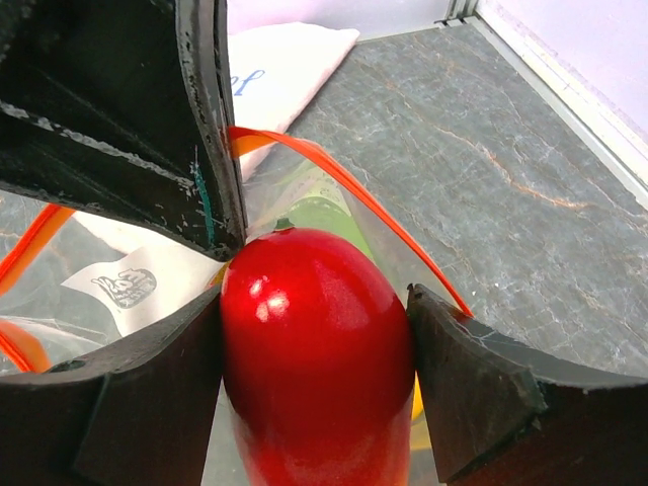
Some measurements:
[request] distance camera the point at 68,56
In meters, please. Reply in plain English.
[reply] Relative to the camera, the point at 68,56 sits at a depth of 0.082 meters.
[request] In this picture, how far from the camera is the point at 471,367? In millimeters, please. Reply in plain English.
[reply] From the viewpoint of this photo, the point at 471,367 is 87 millimeters away.
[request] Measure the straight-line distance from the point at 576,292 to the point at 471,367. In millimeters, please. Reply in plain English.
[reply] As the crow flies, the point at 576,292 to the point at 471,367 is 328 millimeters.
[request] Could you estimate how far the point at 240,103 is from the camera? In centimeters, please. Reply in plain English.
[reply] The range from the camera to the point at 240,103 is 43.2 centimeters.
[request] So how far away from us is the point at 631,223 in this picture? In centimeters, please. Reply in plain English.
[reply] Along the camera's viewing axis, the point at 631,223 is 39.1 centimeters out.
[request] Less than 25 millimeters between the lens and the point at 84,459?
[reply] no
